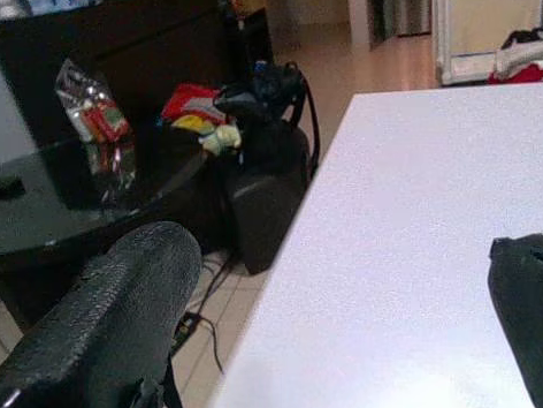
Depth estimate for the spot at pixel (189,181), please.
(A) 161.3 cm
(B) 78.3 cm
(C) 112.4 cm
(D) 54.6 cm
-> (C)
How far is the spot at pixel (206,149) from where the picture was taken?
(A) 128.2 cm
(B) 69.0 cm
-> (A)
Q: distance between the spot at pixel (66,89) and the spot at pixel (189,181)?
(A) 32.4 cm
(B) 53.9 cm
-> (B)
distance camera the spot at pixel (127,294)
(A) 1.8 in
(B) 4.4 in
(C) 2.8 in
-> (C)
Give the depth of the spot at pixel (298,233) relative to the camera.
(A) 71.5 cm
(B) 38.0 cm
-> (B)
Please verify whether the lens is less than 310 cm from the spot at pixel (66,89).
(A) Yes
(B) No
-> (A)
